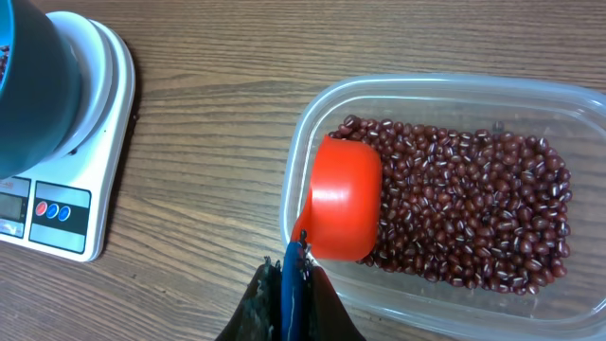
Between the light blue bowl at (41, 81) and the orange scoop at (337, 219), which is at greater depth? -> the light blue bowl
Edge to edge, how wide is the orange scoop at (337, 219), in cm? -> 3.5 cm
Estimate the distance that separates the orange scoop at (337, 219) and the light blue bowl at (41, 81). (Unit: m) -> 0.225 m
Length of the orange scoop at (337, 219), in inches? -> 2.3 in
